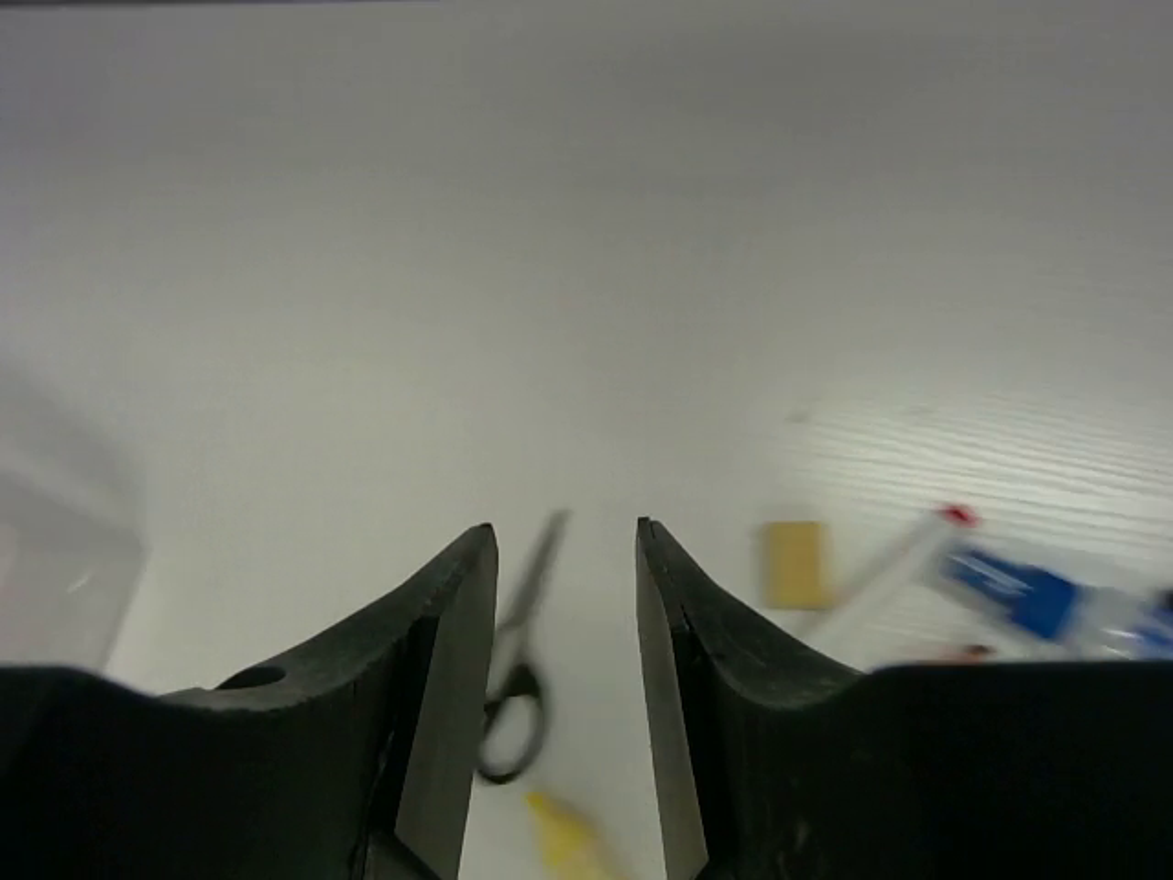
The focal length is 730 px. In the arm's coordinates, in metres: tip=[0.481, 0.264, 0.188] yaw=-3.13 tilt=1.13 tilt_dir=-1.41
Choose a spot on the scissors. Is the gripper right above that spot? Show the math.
Scissors: pixel (515, 679)
Where the gripper would land: (691, 577)
Offset right in the image: about -0.074 m
Offset up in the image: about -0.039 m
Image right, in the arm's axes = (cos(yaw), sin(yaw)) = (cos(-3.13), sin(-3.13)) = (-1.000, -0.012)
Image up, in the arm's axes = (-sin(yaw), cos(yaw)) = (0.012, -1.000)
Move = offset right * image right + offset up * image up = -0.074 * (-1.000, -0.012) + (-0.039) * (0.012, -1.000) = (0.074, 0.040) m
Target = tip + move = (0.481, 0.264) + (0.074, 0.040) = (0.555, 0.304) m
Distance to move = sqrt(0.074^2 + 0.040^2) = 0.084 m
Lined up (within 0.02 m)? 0.084 >= 0.02, so no
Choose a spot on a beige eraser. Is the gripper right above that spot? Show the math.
Beige eraser: pixel (796, 582)
Where the gripper would land: (691, 577)
Offset right in the image: about 0.041 m
Offset up in the image: about -0.002 m
Image right, in the arm's axes = (cos(yaw), sin(yaw)) = (cos(-3.13), sin(-3.13)) = (-1.000, -0.012)
Image up, in the arm's axes = (-sin(yaw), cos(yaw)) = (0.012, -1.000)
Move = offset right * image right + offset up * image up = 0.041 * (-1.000, -0.012) + (-0.002) * (0.012, -1.000) = (-0.041, 0.002) m
Target = tip + move = (0.481, 0.264) + (-0.041, 0.002) = (0.440, 0.266) m
Distance to move = sqrt((-0.041)^2 + 0.002^2) = 0.041 m
Lined up (within 0.02 m)? 0.041 >= 0.02, so no
